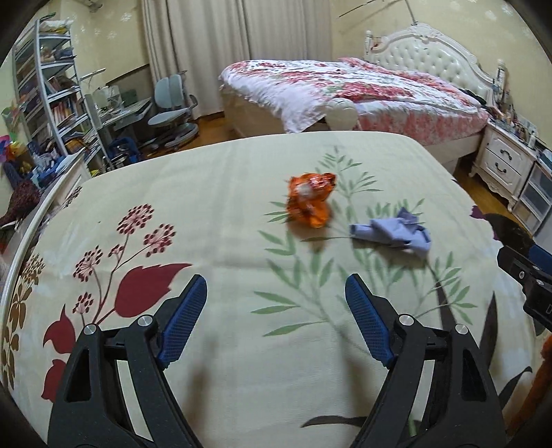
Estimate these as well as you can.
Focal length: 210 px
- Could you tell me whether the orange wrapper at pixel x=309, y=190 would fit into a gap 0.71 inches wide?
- No.
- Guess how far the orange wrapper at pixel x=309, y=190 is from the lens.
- About 163 millimetres.
